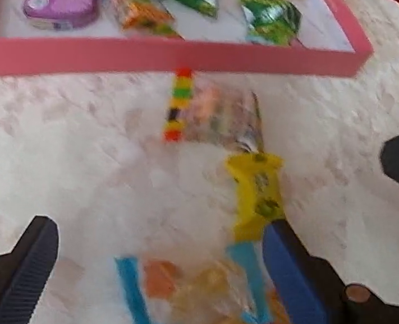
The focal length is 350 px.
How far does the spot at pixel x=147, y=59 lie from the point of view of this shot? Report lengths in meters. Round it.
=> 0.19
distance from camera to the rainbow candy strip located at x=177, y=105? Report lengths in meters. Round it.
=> 0.19
What's the length of the vector from the yellow packet located at x=257, y=192 to the rainbow candy strip located at x=177, y=105? Report lengths in meters. Round it.
=> 0.07
Check if the blue-edged packet located at x=188, y=290 is closer to camera than the pink tray located at x=161, y=59.
=> Yes.
The spot at pixel x=11, y=308 and the yellow packet located at x=257, y=192: which one is nearer to the camera?
=> spot at pixel x=11, y=308
